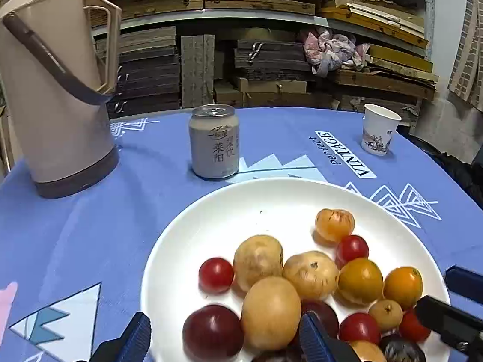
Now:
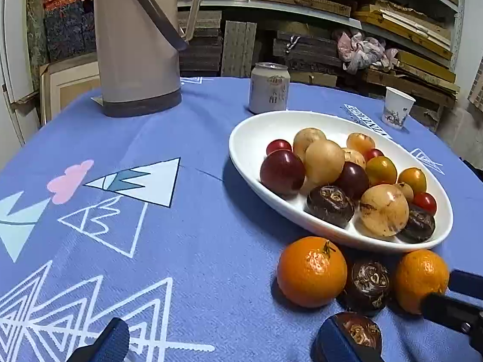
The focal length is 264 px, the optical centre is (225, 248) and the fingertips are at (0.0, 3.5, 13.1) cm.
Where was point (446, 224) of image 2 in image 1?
out of view
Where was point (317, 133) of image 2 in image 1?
[265, 252]
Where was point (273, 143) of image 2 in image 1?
[206, 267]
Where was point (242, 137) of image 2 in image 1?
[166, 259]
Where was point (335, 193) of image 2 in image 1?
out of view
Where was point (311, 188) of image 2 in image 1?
[253, 354]
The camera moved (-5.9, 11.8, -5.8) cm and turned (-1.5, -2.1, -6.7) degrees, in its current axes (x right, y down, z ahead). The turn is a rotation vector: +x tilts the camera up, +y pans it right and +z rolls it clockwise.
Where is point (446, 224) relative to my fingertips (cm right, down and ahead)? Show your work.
Same point in image 1: out of view, so can't triangulate
Estimated depth ≈ 18.9 cm
Right of the camera ≈ 21.5 cm
Down from the camera ≈ -2.4 cm
Offset = (right, down, depth) − fingertips = (21.5, -2.4, 18.9) − (0.0, 3.5, 13.1) = (21.5, -5.9, 5.8) cm
Would closing now pinch that exact spot? no
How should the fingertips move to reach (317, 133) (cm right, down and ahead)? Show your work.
Same point in image 1: (265, 252)
Lens distortion: too large to triangulate
Estimated depth ≈ 23.9 cm
Right of the camera ≈ 9.4 cm
Down from the camera ≈ -11.7 cm
Offset = (right, down, depth) − fingertips = (9.4, -11.7, 23.9) − (0.0, 3.5, 13.1) = (9.4, -15.2, 10.8) cm
Would closing now pinch that exact spot? no
